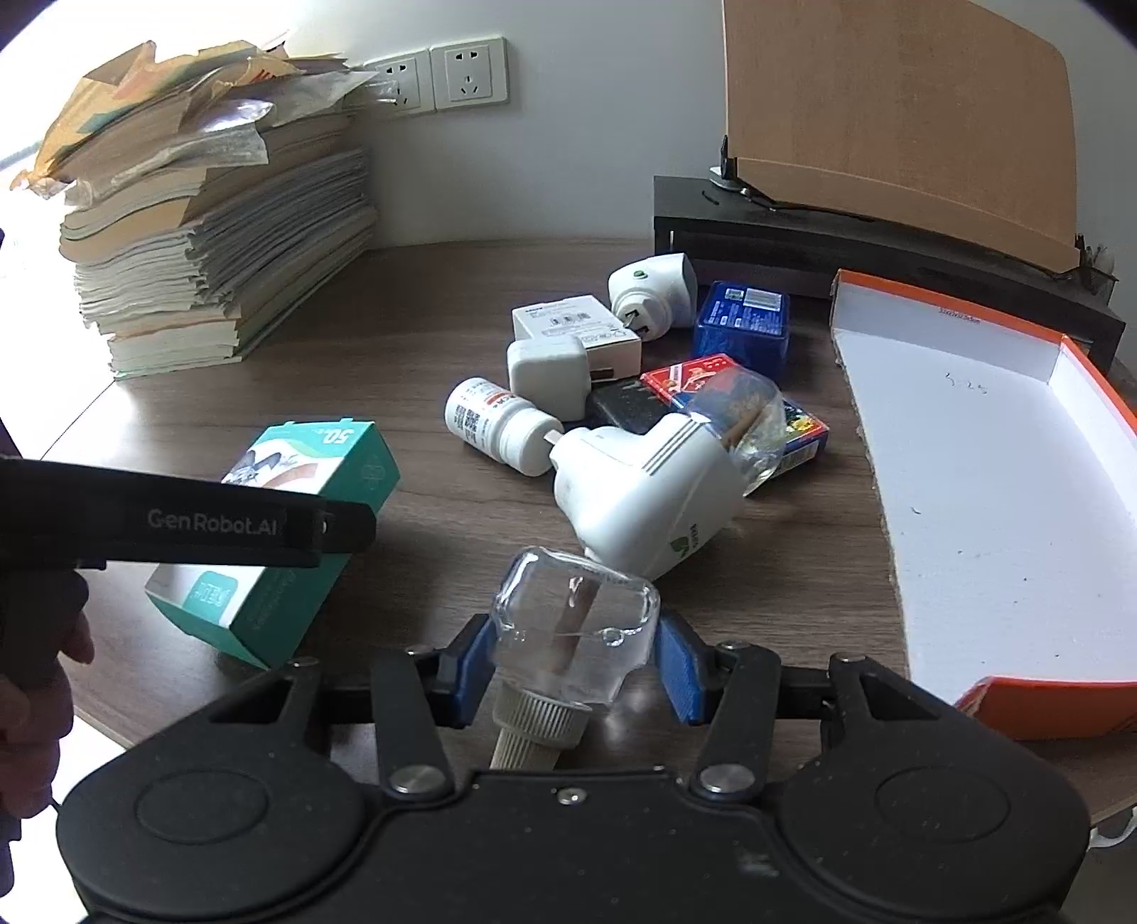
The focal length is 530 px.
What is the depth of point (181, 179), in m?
0.26
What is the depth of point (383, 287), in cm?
47.0
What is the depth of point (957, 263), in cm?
30.9
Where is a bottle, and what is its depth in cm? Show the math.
Position in the image: (487, 415)
Endpoints: (487, 454), (518, 397)
Size in the image = sqrt((518 - 487)**2 + (454 - 397)**2) = 65 px
Physical size ~ 3.1 cm
Distance = focal length * physical size / size in the image = 530 * 3.1 / 65 = 25.3 cm
